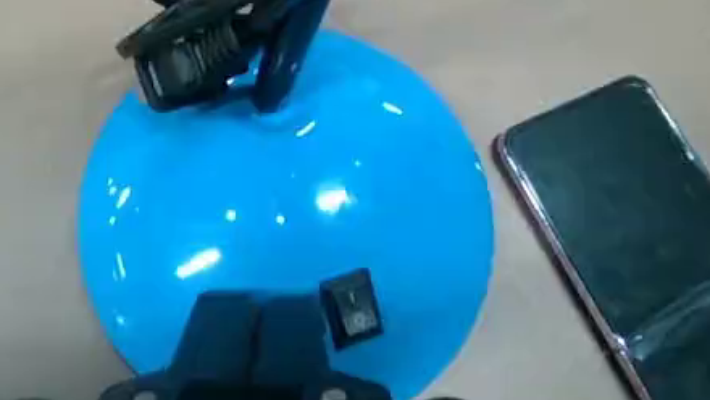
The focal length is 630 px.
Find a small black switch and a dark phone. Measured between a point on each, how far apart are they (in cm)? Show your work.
Small black switch: at (350, 307), depth ≈ 17.3 cm
Dark phone: at (657, 255), depth ≈ 22.4 cm
Offset in the image plane ≈ 11.6 cm
Depth offset = 22.4 - 17.3 = 5.1 cm
Distance = √(offset in the image plane² + depth offset²) = √(11.6² + 5.1²) = 12.7 cm
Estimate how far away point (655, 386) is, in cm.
20.7
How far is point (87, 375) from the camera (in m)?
0.19
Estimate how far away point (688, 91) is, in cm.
26.0
